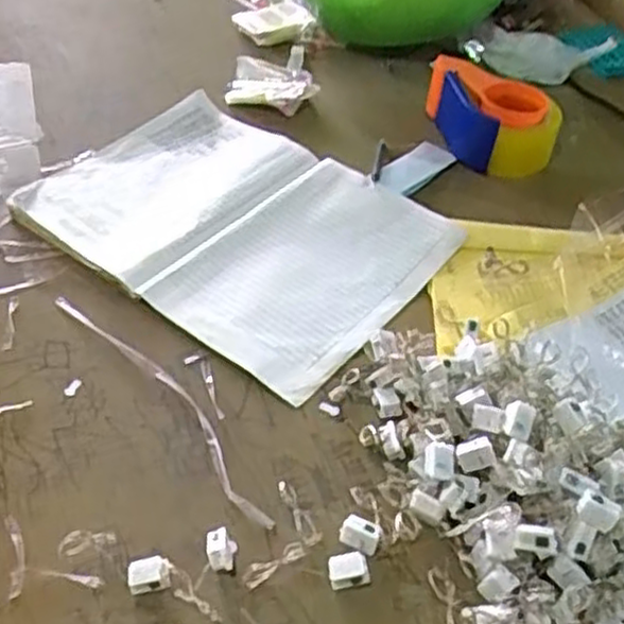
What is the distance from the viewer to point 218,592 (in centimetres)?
55.9

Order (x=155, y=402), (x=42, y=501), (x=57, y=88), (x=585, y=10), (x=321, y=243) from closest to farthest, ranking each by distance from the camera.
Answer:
(x=42, y=501) → (x=155, y=402) → (x=321, y=243) → (x=57, y=88) → (x=585, y=10)

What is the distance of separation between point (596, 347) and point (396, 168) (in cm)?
32.9

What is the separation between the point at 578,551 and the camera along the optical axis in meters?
0.571

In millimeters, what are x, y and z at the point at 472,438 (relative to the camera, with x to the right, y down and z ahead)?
(126, 99, 633)

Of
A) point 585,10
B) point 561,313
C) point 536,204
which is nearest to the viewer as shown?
point 561,313

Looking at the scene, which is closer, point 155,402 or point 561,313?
point 155,402

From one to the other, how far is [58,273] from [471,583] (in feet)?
1.573

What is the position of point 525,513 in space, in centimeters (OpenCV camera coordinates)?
(15.6, 14.7, 59.4)

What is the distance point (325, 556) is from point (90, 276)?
37.6cm

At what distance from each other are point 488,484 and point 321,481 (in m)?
0.129

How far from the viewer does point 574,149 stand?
100.2 cm

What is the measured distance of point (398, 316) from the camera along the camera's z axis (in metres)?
0.776

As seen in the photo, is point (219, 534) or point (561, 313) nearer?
point (219, 534)

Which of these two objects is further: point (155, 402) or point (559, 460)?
point (155, 402)

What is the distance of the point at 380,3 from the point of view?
1.031 meters

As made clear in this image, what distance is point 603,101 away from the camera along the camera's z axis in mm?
1099

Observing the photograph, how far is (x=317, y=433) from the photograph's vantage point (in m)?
0.669

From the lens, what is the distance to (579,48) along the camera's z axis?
44.64 inches

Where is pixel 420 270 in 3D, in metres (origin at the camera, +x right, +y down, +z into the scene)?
(0.110, -0.042, 0.811)

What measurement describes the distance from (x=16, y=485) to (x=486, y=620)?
362 millimetres

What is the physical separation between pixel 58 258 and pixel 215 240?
0.159m

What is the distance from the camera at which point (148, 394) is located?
68.8 cm
